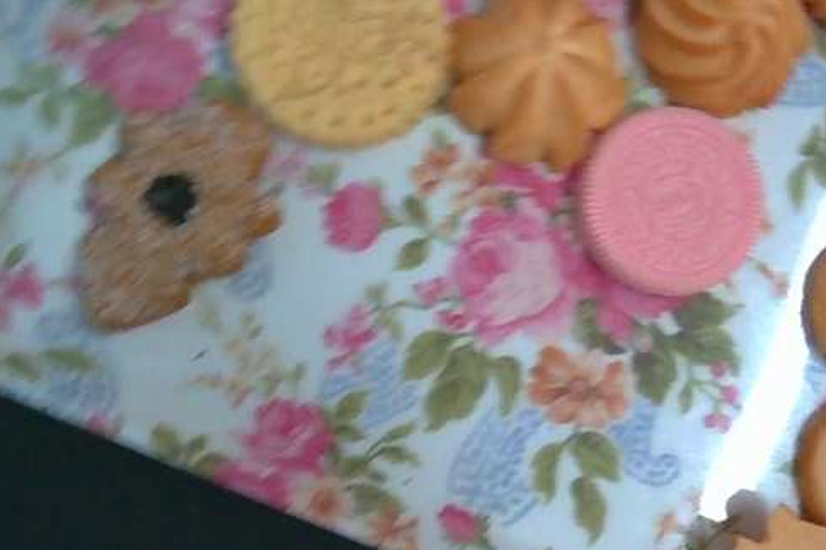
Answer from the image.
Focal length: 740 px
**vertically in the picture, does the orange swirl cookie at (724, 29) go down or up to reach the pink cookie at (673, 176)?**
down

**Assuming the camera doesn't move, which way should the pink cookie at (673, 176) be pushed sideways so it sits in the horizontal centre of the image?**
left

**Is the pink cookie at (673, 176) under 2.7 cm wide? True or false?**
false

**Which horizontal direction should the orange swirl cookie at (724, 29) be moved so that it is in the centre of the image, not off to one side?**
left

